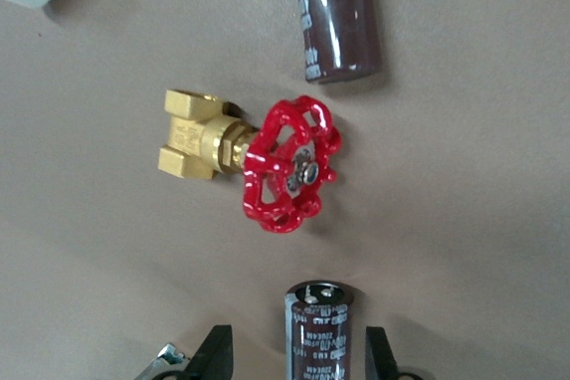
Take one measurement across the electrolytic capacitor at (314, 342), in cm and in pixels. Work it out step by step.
True size: about 2.8 cm
Endpoints: (285, 342), (350, 342)
Size in pixels = 350 - 285 = 65 px
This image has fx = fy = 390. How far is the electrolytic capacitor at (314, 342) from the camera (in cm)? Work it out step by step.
Depth = focal length * true size / size in pixels = 390 * 2.8 / 65 = 16.8 cm
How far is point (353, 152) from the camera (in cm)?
16.6
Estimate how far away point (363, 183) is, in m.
0.168
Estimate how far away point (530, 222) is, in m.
0.158
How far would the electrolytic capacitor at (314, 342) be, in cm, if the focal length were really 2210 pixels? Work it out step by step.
Depth = focal length * true size / size in pixels = 2210 * 2.8 / 65 = 95.2 cm
